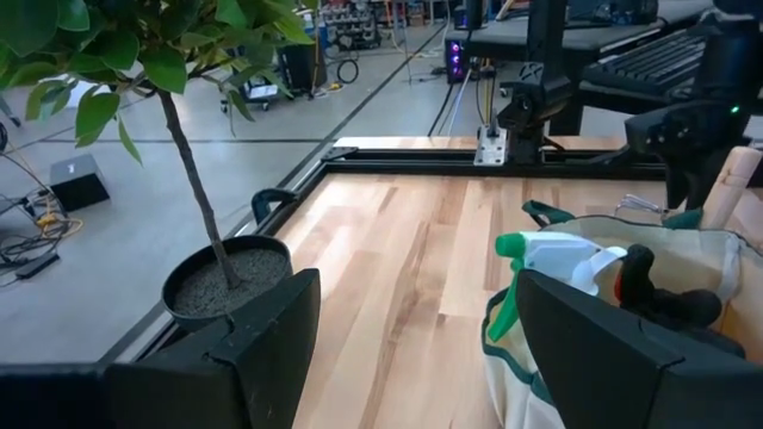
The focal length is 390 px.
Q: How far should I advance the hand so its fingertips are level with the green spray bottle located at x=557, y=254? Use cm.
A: About 11.9 centimeters.
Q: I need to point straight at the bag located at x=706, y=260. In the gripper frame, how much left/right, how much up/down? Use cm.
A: 22.2 centimeters to the right, then 6.8 centimeters down.
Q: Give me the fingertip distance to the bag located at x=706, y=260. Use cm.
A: About 27.8 centimeters.
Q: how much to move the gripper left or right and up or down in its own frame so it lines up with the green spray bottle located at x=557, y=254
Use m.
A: 0.096 meters to the right, then 0.047 meters down.
